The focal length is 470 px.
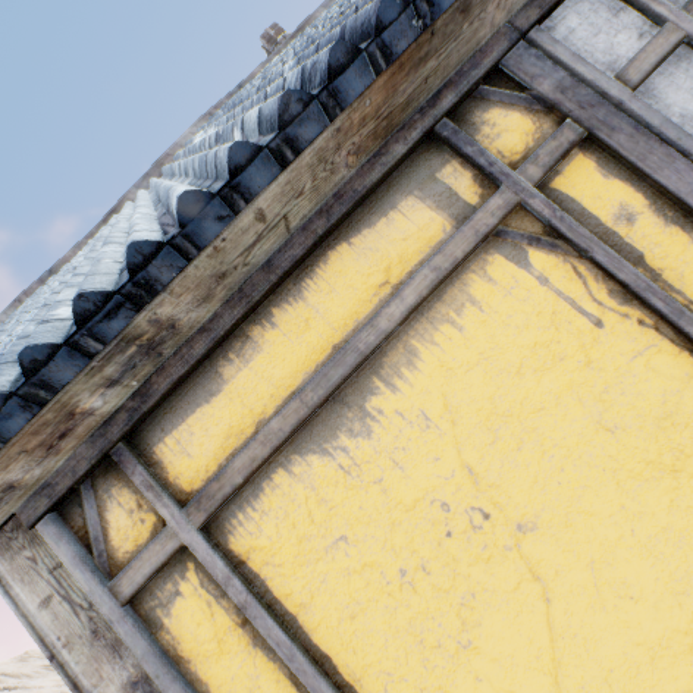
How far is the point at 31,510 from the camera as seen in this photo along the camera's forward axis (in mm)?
1761

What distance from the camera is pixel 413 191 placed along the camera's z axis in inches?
73.4

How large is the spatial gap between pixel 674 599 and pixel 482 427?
2.65ft

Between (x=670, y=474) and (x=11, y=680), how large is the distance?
104 m

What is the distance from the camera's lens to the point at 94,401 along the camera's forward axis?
1.50m

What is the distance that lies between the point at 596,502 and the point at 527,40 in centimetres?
179

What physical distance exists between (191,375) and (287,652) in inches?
41.1

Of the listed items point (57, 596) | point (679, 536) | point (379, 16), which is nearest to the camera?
point (379, 16)

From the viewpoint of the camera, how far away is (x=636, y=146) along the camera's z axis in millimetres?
1765

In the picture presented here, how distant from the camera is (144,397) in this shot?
1.79 metres

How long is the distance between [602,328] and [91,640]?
2.18 meters

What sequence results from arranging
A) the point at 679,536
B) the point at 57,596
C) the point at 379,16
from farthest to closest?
the point at 57,596, the point at 679,536, the point at 379,16

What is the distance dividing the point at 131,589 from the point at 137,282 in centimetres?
116

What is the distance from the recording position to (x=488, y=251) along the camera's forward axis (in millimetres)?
1793

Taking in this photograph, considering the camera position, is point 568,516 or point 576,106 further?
point 576,106

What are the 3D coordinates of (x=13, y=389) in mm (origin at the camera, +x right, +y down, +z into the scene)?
(-881, 115, 1236)

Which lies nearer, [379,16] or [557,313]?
[379,16]

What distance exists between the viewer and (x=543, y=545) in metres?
1.61

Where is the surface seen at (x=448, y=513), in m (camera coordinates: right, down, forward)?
(0.36, 0.59, 1.65)

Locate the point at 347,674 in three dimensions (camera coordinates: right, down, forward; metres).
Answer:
(0.00, 1.12, 1.60)

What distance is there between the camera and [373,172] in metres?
1.84

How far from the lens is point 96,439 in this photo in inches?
70.1

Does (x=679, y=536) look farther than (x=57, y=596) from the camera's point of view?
No
